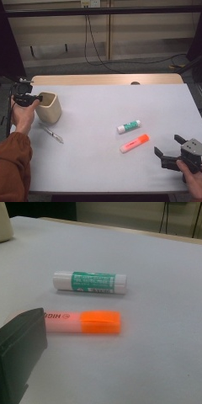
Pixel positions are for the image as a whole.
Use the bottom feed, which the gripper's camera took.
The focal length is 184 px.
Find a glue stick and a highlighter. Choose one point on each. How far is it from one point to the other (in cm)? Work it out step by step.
Glue stick: pixel (89, 282), depth ~ 23.4 cm
Highlighter: pixel (82, 322), depth ~ 18.3 cm
Offset in the image plane ~ 4.6 cm
Depth offset = 23.4 - 18.3 = 5.1 cm
Total distance = sqrt(offset in the image plane**2 + depth offset**2) = sqrt(4.6**2 + 5.1**2) = 6.9 cm
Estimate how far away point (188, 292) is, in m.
0.245
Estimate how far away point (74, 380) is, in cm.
14.8
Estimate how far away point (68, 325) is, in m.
0.184
